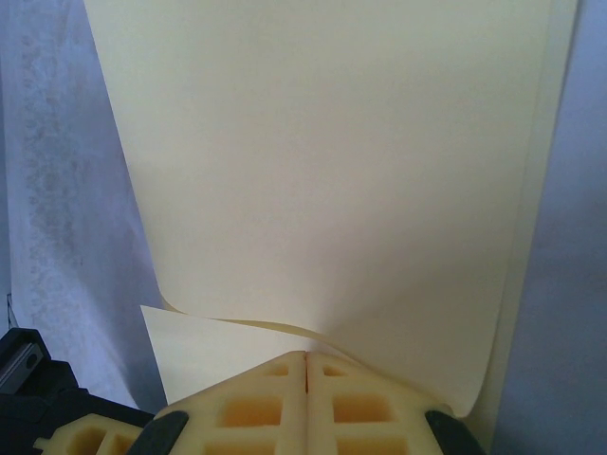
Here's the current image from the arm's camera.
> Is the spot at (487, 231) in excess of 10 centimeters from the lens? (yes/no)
no
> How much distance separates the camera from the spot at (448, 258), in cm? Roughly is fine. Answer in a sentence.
The spot at (448, 258) appears at a camera distance of 7 centimeters.
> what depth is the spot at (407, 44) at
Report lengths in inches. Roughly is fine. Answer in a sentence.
The spot at (407, 44) lies at roughly 3 inches from the camera.
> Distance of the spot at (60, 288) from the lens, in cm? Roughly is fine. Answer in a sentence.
Seen from the camera, the spot at (60, 288) lies at a depth of 32 centimeters.
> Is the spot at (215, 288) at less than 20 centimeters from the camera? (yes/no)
yes
